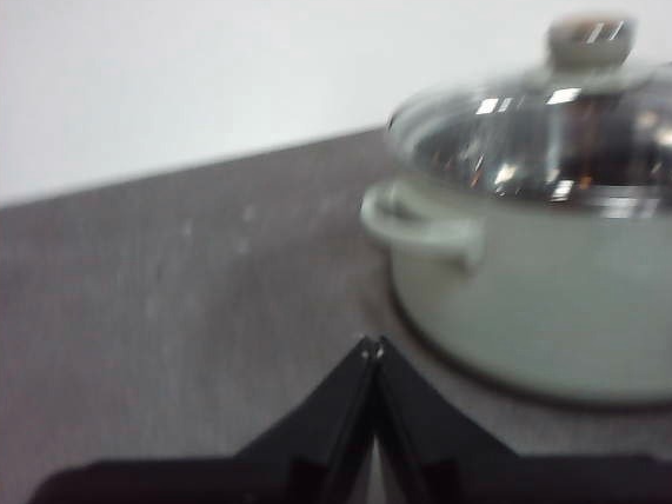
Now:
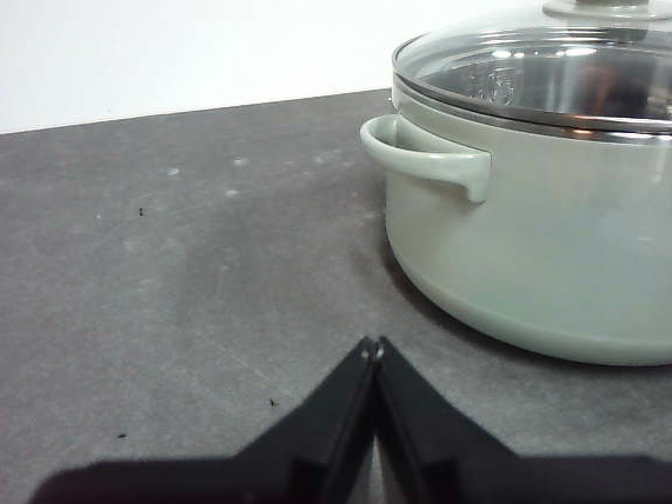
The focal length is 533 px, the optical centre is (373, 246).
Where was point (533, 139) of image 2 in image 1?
[523, 208]
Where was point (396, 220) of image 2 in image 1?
[402, 276]
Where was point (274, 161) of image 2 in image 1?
[282, 212]
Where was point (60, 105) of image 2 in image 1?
[74, 169]
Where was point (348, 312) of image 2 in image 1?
hidden
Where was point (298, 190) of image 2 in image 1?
[307, 240]
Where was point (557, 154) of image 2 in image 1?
[546, 221]
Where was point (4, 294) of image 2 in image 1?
[36, 369]
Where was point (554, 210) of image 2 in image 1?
[549, 270]
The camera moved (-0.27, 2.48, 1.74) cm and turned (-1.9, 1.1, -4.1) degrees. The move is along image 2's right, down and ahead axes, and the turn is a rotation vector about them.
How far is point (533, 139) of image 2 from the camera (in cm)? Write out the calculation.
Match in image 1: (523, 208)
Lens distortion: small
Without the rotation = (523, 208) rotated by (1.9, -1.1, 4.1) degrees = (515, 201)
Shift in y = 201 - 139 = 62 px
Pixels from centre = 201 - 246 = -45 px
Depth = (focal length · move down - pixels from centre · move ahead) / shift = (533 · 2.48 - (-45) · 1.74) / 62 = (1321.84 - (-78.3)) / 62 = 1400.14 / 62 = 22.6 cm
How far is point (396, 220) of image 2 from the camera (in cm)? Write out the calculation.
Match in image 1: (402, 276)
Lens distortion: small
Without the rotation = (402, 276) rotated by (1.9, -1.1, 4.1) degrees = (390, 260)
Shift in y = 260 - 220 = 40 px
Pixels from centre = 260 - 246 = 14 px
Depth = (focal length · move down - pixels from centre · move ahead) / shift = (533 · 2.48 - 14 · 1.74) / 40 = (1321.84 - 24.36) / 40 = 1297.48 / 40 = 32.4 cm
